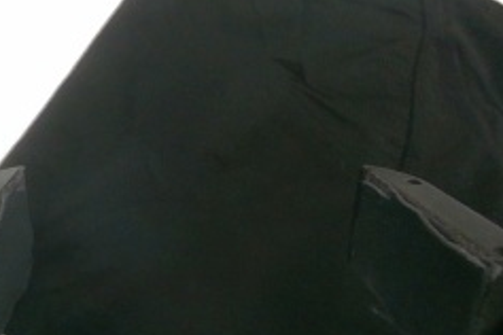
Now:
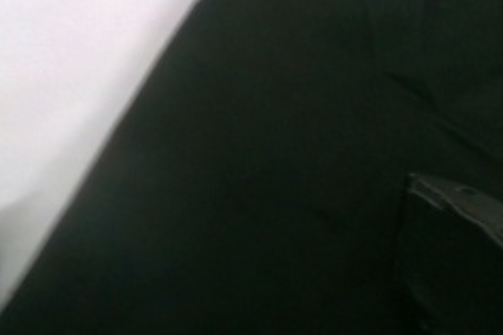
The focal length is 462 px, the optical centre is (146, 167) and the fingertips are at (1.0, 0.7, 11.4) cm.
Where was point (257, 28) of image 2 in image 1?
[174, 18]
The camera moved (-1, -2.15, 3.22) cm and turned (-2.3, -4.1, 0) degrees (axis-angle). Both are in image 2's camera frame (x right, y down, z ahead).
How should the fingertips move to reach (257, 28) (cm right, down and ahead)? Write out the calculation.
In image 1: (174, 18)
Lens distortion: small
Corrected for the turn = (174, 18) rotated by (2.3, 4.1, 0) degrees = (208, -4)
Shift in x = 208 - 257 = -49 px
Pixels from centre = 208 - 146 = 62 px
Depth = (focal length * move right - pixels from centre * move ahead) / shift = (462 * (-1) - 62 * 3.22) / (-49) = (-462 - 199.64) / (-49) = -661.64 / (-49) = 13.5 cm
Right of the camera = (x - centre x) * depth / focal length = (257 - 146) * 13.5 / 462 = 3.2 cm
Down from the camera = (y - centre y) * depth / focal length = (28 - 167) * 13.5 / 462 = -4.1 cm
Offset = (right, down, depth) - fingertips = (3.2, -4.1, 13.5) - (1.0, 0.7, 11.4) = (2.2, -4.8, 2.1) cm
If I closed now, would that point be between the fingertips? no
